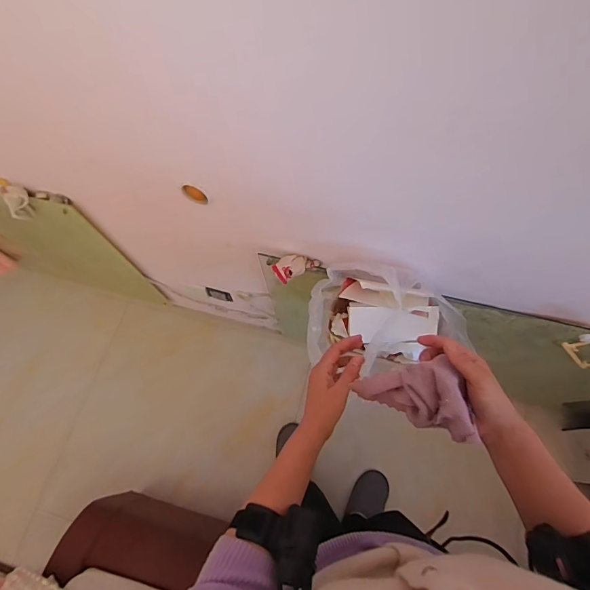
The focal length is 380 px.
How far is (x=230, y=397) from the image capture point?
168.3 cm

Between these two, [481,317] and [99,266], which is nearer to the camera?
[481,317]

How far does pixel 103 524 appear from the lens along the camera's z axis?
3.459 ft

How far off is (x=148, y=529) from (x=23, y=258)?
42.98 inches

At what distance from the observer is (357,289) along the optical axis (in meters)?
0.745

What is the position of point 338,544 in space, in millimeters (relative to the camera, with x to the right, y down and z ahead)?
(64, 363, 554)

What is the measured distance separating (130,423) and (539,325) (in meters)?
1.494

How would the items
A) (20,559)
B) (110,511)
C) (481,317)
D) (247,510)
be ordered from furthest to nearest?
1. (20,559)
2. (110,511)
3. (481,317)
4. (247,510)

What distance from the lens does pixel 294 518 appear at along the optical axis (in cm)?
41.9

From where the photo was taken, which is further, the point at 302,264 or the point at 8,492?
the point at 8,492

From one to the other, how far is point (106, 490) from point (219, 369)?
0.624 m

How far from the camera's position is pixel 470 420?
430mm

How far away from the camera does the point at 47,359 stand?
153.7cm

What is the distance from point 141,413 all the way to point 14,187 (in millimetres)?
1036

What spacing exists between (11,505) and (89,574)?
72.5 cm

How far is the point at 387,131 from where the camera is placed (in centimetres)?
72.7

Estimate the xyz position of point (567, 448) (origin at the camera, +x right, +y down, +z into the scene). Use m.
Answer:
(0.941, 0.530, 1.313)

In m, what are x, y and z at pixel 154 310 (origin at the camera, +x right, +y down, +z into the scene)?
(-0.598, 0.065, 1.618)

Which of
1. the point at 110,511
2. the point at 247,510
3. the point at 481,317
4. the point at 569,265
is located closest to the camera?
the point at 247,510

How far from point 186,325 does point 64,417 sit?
588 millimetres

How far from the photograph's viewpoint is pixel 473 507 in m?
1.382

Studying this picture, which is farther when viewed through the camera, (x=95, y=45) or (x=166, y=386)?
(x=166, y=386)

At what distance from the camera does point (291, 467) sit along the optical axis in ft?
1.521
